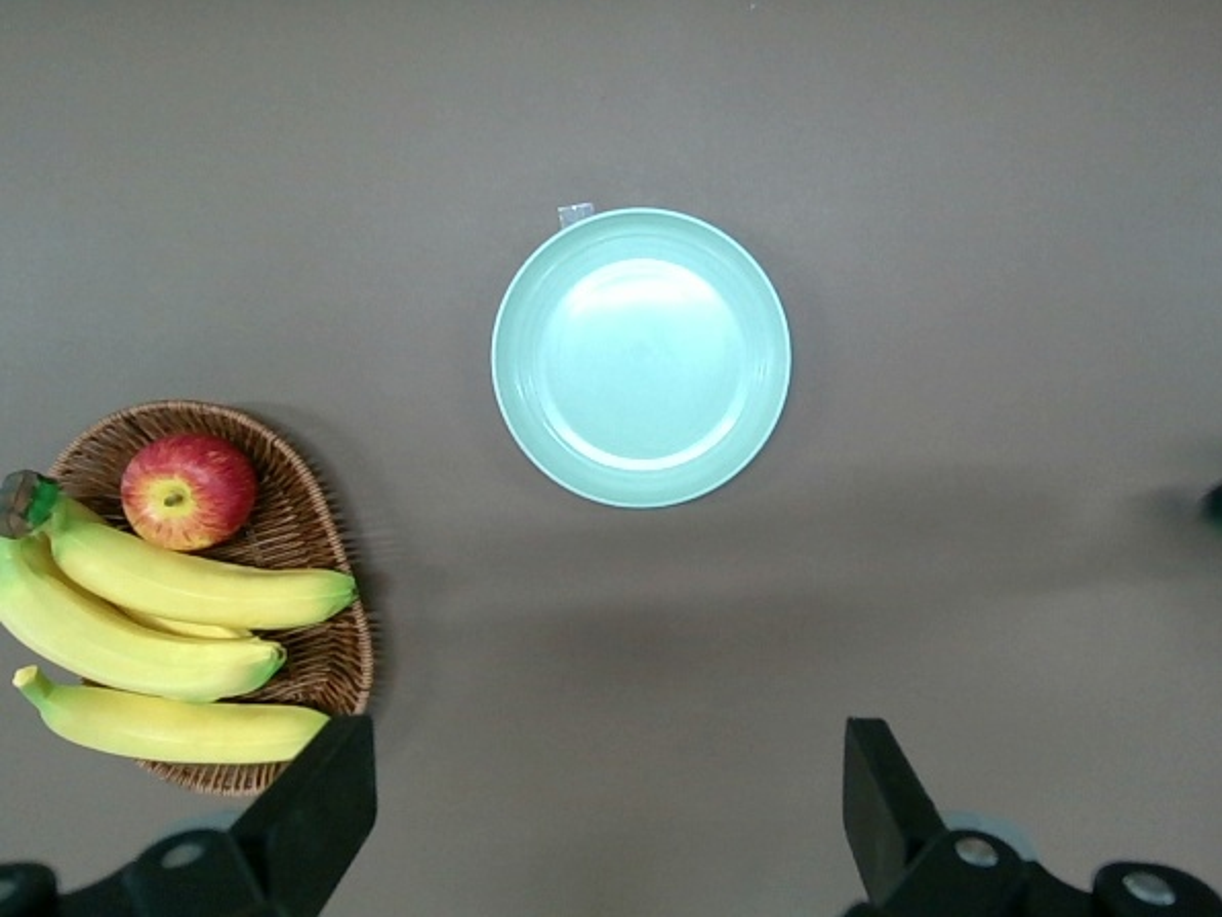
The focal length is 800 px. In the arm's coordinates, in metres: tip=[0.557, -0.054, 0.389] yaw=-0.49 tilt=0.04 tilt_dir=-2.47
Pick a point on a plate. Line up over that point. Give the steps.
Plate: pixel (640, 337)
Going straight down, the gripper lands at: (657, 452)
Gap right in the picture ≈ -0.009 m
Gap up in the picture ≈ 0.079 m
Picture right, in the arm's axes = (cos(yaw), sin(yaw)) = (cos(-0.49), sin(-0.49)) = (0.882, -0.471)
Picture up, in the arm's axes = (-sin(yaw), cos(yaw)) = (0.471, 0.882)
Move = gap right * picture right + gap up * picture up = -0.009 * (0.882, -0.471) + 0.079 * (0.471, 0.882) = (0.029, 0.074) m
Goal = tip + move = (0.557, -0.054) + (0.029, 0.074) = (0.586, 0.020) m
Distance to move = sqrt(0.029^2 + 0.074^2) = 0.079 m
Lined up to begin with (within 0.02 m)? 0.079 >= 0.02, so no
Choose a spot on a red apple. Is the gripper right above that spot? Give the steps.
Red apple: pixel (189, 485)
Going straight down, the gripper lands at: (657, 452)
Gap right in the picture ≈ -0.295 m
Gap up in the picture ≈ -0.006 m
Picture right, in the arm's axes = (cos(yaw), sin(yaw)) = (cos(-0.49), sin(-0.49)) = (0.882, -0.471)
Picture up, in the arm's axes = (-sin(yaw), cos(yaw)) = (0.471, 0.882)
Move = gap right * picture right + gap up * picture up = -0.295 * (0.882, -0.471) + (-0.006) * (0.471, 0.882) = (-0.263, 0.134) m
Goal = tip + move = (0.557, -0.054) + (-0.263, 0.134) = (0.294, 0.080) m
Distance to move = sqrt((-0.263)^2 + 0.134^2) = 0.295 m
Lined up (within 0.02 m)? 0.295 >= 0.02, so no
